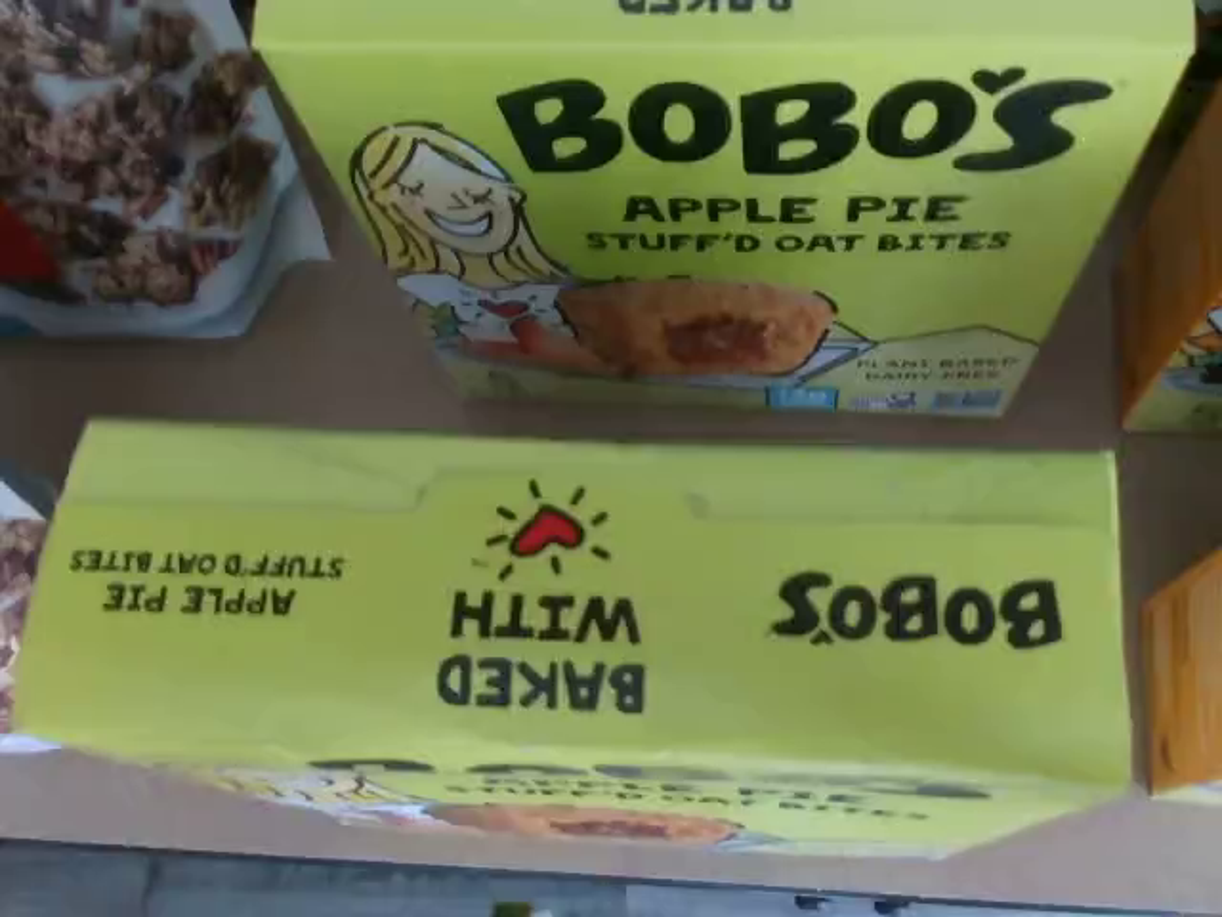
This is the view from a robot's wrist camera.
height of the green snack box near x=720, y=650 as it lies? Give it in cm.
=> 15.4
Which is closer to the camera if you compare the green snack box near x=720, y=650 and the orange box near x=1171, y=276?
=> green snack box
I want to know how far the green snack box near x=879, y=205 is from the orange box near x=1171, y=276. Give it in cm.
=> 10.0
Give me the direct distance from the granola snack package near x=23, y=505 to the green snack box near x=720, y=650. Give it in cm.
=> 16.3
